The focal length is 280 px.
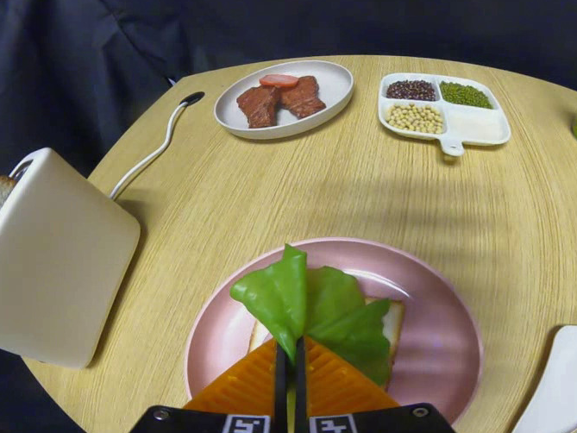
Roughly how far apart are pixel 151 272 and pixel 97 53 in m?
0.86

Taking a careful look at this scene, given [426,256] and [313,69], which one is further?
[313,69]

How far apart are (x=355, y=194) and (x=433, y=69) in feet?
1.09

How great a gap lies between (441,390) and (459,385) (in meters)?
0.01

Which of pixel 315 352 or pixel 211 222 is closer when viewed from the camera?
pixel 315 352

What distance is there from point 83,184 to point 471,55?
0.67 meters

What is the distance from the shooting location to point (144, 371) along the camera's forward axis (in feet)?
0.68

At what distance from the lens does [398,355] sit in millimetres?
159

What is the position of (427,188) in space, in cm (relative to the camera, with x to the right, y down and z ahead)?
(13.0, -3.1, 24.3)

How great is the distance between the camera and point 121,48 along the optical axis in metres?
0.63

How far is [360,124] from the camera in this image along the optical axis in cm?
32.3

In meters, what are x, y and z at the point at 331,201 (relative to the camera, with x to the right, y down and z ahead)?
(0.041, -0.017, 0.268)

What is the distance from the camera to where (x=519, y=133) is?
0.24 metres

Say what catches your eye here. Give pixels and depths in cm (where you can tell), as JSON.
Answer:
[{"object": "white curved tray", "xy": [569, 388]}, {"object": "light wood-grain tabletop", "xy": [293, 190], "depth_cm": 29.0}, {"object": "lettuce leaf", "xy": [313, 306], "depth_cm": 15.2}, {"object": "cream toaster", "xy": [52, 267], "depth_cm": 18.1}, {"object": "pink plate", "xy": [431, 310], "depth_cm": 16.5}, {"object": "white cord", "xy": [160, 149]}]

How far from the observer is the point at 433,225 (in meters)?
0.22

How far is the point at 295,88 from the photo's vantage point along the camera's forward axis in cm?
37.9

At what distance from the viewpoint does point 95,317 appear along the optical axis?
22.7cm
